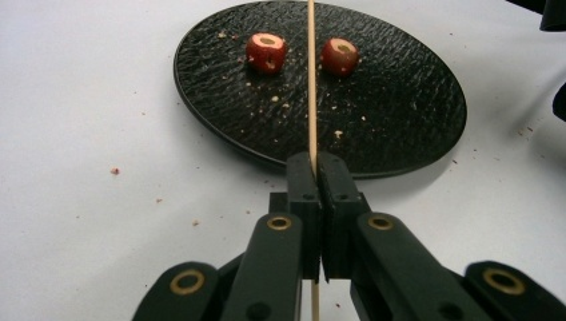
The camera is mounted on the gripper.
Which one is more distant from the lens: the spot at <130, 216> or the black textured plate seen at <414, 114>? The black textured plate seen at <414, 114> is the more distant one.
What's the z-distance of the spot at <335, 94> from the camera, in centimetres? I'd estimate 21.3 cm.
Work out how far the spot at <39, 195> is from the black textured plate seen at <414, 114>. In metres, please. I get 0.227 m.
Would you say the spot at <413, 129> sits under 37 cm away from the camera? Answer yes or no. yes
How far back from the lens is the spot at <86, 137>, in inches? Roughly 6.8 in from the viewpoint.
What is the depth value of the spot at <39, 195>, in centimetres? Depth: 14.5 cm.
